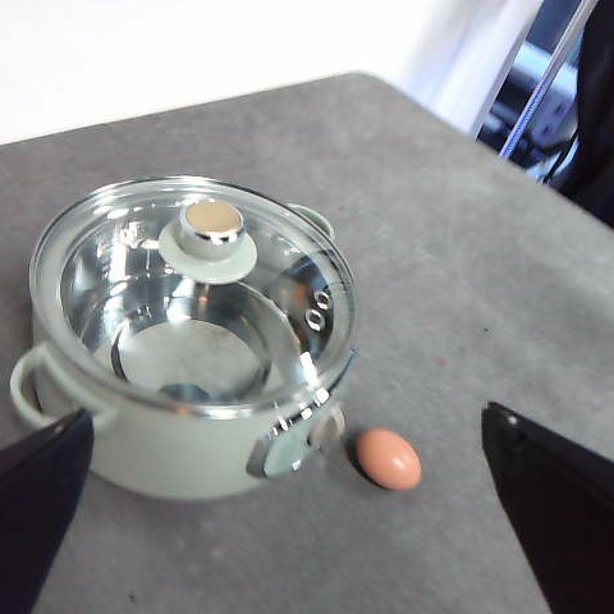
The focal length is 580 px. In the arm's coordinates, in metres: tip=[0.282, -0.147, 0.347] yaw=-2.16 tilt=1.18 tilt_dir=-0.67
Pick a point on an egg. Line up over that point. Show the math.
Egg: at (388, 459)
Spot straight below the gripper: below the picture
Gap right in the picture ≈ 0.142 m
Gap up in the picture ≈ 0.190 m
Picture right, in the arm's axes = (cos(yaw), sin(yaw)) = (cos(-2.16), sin(-2.16)) = (-0.556, -0.831)
Picture up, in the arm's axes = (-sin(yaw), cos(yaw)) = (0.831, -0.556)
Move = gap right * picture right + gap up * picture up = 0.142 * (-0.556, -0.831) + 0.190 * (0.831, -0.556) = (0.079, -0.224) m
Goal = tip + move = (0.282, -0.147) + (0.079, -0.224) = (0.361, -0.371) m
Length of the move = sqrt(0.079^2 + (-0.224)^2) = 0.238 m
Already lined up (within 0.02 m)? 0.238 >= 0.02, so no
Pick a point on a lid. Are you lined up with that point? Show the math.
Lid: at (204, 278)
Spot straight below the gripper: below the picture
Gap right in the picture ≈ -0.028 m
Gap up in the picture ≈ 0.225 m
Picture right, in the arm's axes = (cos(yaw), sin(yaw)) = (cos(-2.16), sin(-2.16)) = (-0.556, -0.831)
Picture up, in the arm's axes = (-sin(yaw), cos(yaw)) = (0.831, -0.556)
Move = gap right * picture right + gap up * picture up = -0.028 * (-0.556, -0.831) + 0.225 * (0.831, -0.556) = (0.203, -0.102) m
Goal = tip + move = (0.282, -0.147) + (0.203, -0.102) = (0.485, -0.249) m
Length of the move = sqrt(0.203^2 + (-0.102)^2) = 0.227 m
Lined up (within 0.02 m)? 0.227 >= 0.02, so no
